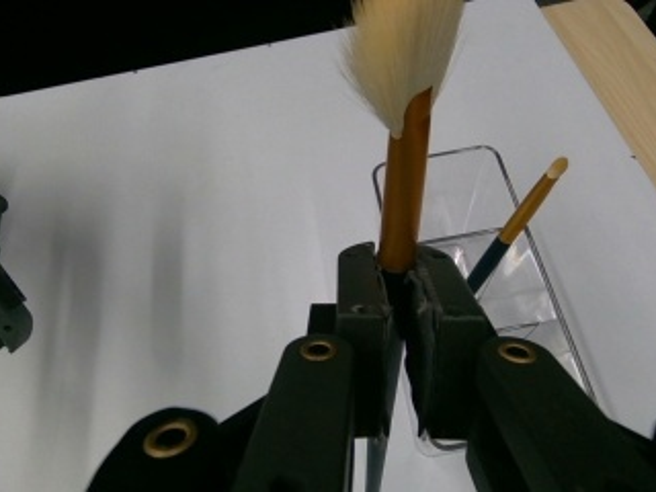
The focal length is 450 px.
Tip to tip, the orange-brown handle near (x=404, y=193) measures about 0.036 meters.
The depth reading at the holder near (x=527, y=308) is 0.203 meters.
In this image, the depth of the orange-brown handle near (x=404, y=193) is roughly 0.089 meters.
